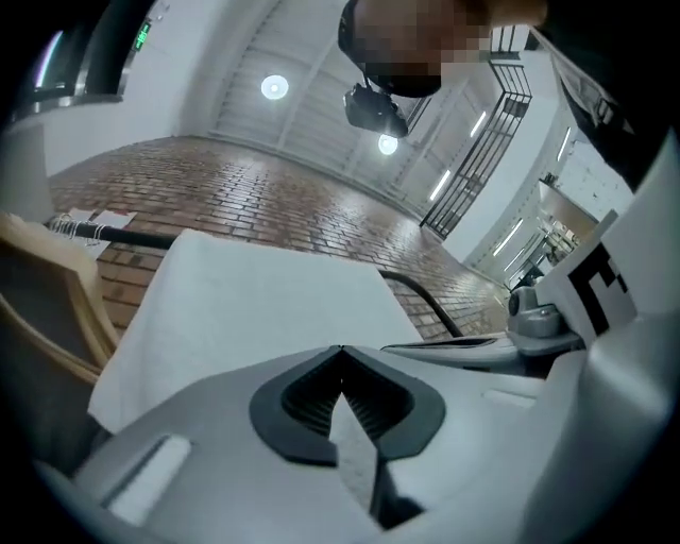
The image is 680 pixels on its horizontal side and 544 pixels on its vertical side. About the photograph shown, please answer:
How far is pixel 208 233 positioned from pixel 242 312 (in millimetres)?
556

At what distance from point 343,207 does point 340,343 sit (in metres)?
1.563

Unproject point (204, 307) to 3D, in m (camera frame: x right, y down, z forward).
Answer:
(-0.145, 0.039, 0.139)

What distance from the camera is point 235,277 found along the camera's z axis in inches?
7.31

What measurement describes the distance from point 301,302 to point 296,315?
0.071 ft

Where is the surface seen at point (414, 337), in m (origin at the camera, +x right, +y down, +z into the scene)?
(0.129, 0.116, 0.252)

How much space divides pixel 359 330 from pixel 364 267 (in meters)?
0.172

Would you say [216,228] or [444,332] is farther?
[444,332]

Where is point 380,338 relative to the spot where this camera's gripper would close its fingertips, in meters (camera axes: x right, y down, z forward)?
(0.051, 0.046, 0.111)

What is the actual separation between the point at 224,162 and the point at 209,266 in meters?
1.786

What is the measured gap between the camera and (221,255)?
19.8cm

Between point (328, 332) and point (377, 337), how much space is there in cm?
7.6

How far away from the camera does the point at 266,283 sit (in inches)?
8.02

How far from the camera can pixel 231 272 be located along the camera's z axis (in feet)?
0.616

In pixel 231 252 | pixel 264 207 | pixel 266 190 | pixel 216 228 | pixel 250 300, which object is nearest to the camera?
pixel 250 300

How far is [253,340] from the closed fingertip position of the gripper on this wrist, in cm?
10.4

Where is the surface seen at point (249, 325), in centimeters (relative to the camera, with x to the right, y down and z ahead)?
(-9.7, 5.9, 15.3)

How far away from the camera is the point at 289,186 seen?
4.447ft

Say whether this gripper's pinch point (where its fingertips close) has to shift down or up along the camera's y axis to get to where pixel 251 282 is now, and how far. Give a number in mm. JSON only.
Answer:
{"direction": "up", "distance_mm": 39}

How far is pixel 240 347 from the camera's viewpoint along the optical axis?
132mm

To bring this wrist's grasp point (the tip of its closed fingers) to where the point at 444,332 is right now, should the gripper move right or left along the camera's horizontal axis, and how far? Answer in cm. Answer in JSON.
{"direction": "right", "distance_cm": 55.3}

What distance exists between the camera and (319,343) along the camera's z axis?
0.176 m

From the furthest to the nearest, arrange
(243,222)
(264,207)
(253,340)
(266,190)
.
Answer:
(266,190)
(264,207)
(243,222)
(253,340)

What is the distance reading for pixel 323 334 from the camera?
0.188 meters

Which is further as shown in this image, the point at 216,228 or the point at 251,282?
the point at 216,228

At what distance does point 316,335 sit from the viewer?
182mm

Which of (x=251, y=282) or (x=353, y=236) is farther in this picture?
(x=353, y=236)
